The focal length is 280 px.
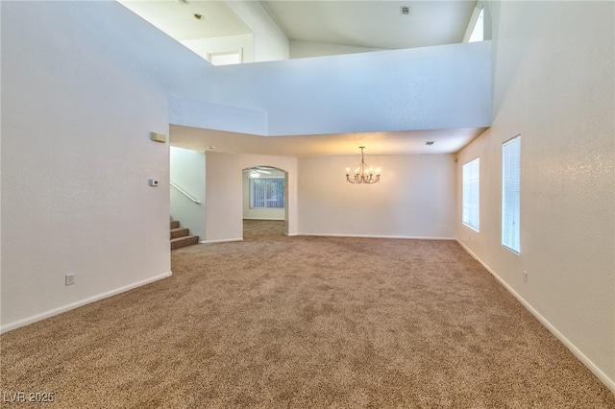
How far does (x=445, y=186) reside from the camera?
7465mm

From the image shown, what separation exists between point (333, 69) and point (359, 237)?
4619 millimetres

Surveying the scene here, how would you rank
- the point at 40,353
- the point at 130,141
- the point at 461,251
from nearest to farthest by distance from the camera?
1. the point at 40,353
2. the point at 130,141
3. the point at 461,251

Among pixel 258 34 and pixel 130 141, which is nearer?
pixel 130 141

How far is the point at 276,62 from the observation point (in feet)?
16.0

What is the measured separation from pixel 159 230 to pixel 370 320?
317 cm

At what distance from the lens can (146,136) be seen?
3.86m

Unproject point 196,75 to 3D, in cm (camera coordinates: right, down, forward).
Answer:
(-183, -213, 465)

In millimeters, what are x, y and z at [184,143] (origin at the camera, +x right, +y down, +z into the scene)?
(-2562, -1276, 5902)

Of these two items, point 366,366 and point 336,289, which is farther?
point 336,289

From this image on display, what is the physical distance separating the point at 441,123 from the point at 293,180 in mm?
4681

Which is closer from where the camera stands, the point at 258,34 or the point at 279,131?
the point at 279,131

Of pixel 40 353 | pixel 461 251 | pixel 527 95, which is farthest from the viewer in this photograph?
pixel 461 251

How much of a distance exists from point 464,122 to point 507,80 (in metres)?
0.87

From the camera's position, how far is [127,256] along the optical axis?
12.0 feet

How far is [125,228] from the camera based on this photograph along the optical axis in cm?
360

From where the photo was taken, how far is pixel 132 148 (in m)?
3.67

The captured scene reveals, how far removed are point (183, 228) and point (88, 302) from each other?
13.8 feet

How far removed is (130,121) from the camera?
11.9ft

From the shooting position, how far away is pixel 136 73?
12.2 ft

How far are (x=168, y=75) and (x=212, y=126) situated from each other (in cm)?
92

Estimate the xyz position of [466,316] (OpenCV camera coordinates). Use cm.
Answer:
(161, 113, 285)

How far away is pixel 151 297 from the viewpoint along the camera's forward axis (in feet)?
11.2
